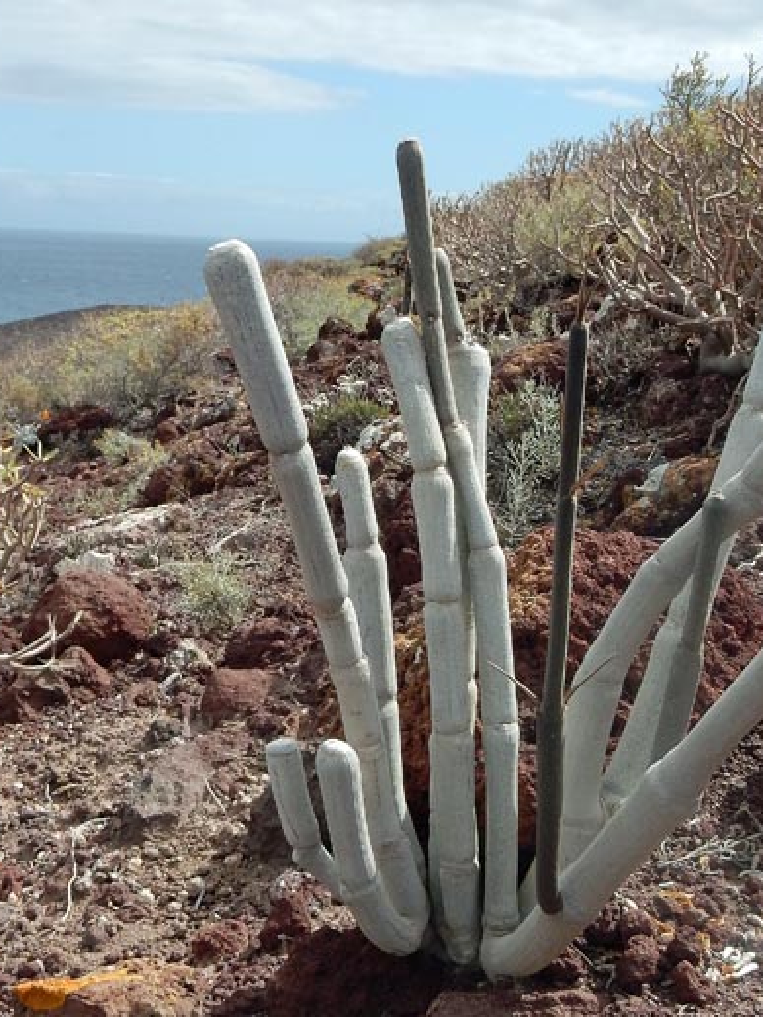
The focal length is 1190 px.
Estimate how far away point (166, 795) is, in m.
3.133
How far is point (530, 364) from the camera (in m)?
5.848
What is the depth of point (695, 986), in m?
2.150
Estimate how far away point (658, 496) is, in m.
4.078
